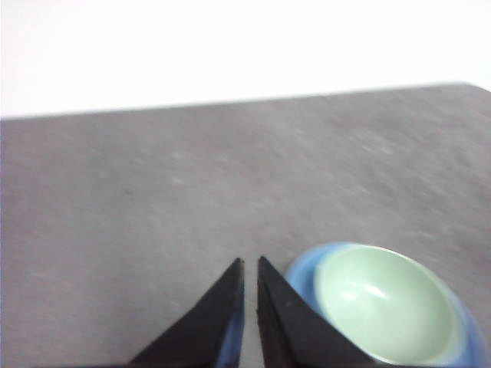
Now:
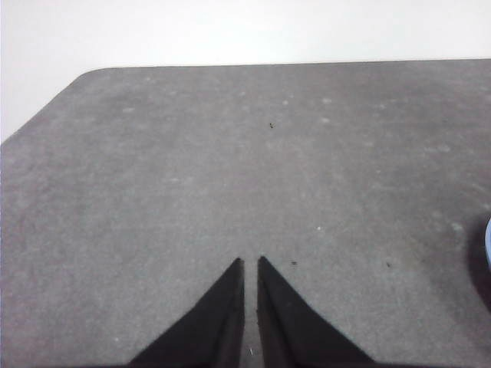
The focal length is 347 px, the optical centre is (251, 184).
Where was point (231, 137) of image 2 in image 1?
[90, 212]
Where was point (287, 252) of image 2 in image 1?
[146, 332]
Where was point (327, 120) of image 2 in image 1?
[179, 181]
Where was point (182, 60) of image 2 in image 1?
[28, 112]
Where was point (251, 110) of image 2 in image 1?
[108, 174]
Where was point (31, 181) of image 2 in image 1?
out of view
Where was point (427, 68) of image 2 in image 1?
[261, 112]
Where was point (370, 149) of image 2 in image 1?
[214, 209]
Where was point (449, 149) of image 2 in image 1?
[271, 202]
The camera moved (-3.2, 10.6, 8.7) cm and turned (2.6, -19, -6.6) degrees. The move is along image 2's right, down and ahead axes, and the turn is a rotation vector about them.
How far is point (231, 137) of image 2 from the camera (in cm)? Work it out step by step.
Same point in image 1: (90, 212)
Lens distortion: small
Without the rotation = (90, 212) rotated by (-2.6, 19, 6.6) degrees = (212, 214)
Disparity in y = 214 - 137 = 77 px
Pixels from centre = 214 - 184 = 30 px
Depth = (focal length × move down - pixels from centre × move ahead) / disparity = (347 × 10.6 - 30 × 8.7) / 77 = (3678.2 - 261) / 77 = 3417.2 / 77 = 44.4 cm
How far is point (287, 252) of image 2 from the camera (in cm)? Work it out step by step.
Same point in image 1: (146, 332)
Lens distortion: small
Without the rotation = (146, 332) rotated by (-2.6, 19, 6.6) degrees = (247, 337)
Disparity in y = 337 - 252 = 85 px
Pixels from centre = 337 - 184 = 153 px
Depth = (focal length × move down - pixels from centre × move ahead) / disparity = (347 × 10.6 - 153 × 8.7) / 85 = (3678.2 - 1331.1) / 85 = 2347.1 / 85 = 27.6 cm
